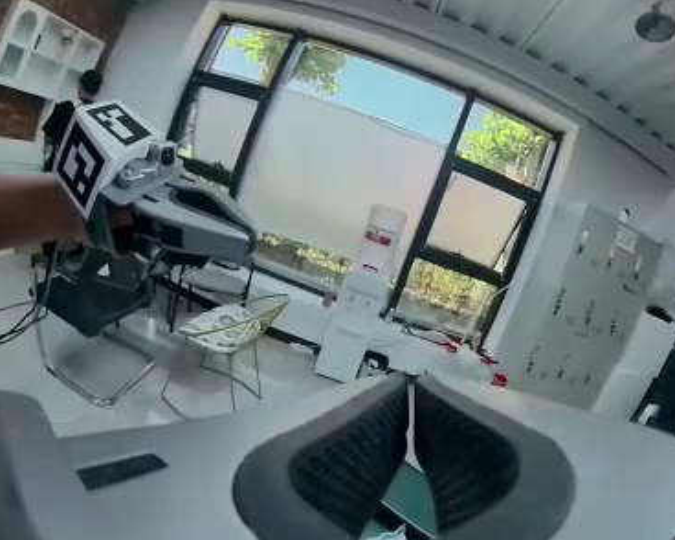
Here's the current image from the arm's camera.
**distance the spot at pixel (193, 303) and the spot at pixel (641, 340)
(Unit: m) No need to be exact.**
about 4.15 metres

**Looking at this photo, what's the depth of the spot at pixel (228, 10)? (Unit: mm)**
about 2323 millimetres

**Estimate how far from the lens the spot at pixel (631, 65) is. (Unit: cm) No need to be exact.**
about 96 centimetres

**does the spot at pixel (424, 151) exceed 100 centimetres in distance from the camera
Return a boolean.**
true

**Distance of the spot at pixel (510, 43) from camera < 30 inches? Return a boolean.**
false

